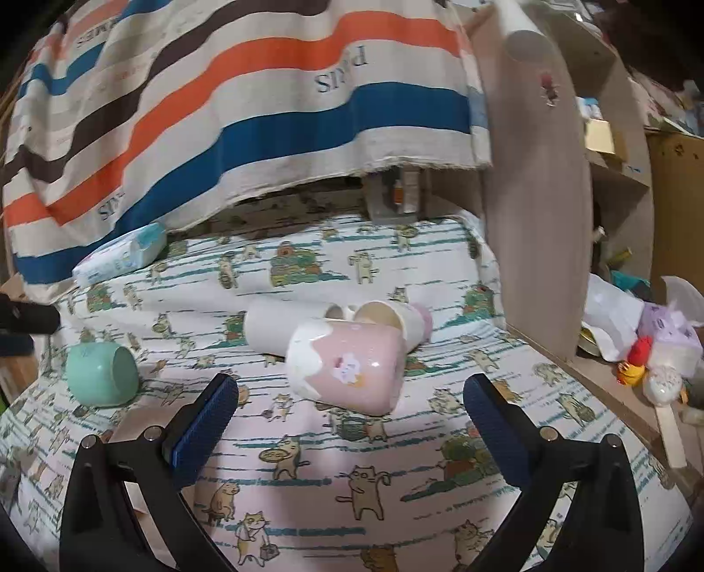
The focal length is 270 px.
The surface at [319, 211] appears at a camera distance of 0.49 m.
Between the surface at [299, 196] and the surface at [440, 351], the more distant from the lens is the surface at [299, 196].
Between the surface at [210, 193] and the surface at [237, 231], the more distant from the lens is the surface at [237, 231].
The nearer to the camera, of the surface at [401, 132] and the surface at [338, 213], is the surface at [401, 132].
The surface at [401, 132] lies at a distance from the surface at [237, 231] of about 0.33 m.
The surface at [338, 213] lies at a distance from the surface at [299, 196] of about 0.10 m.
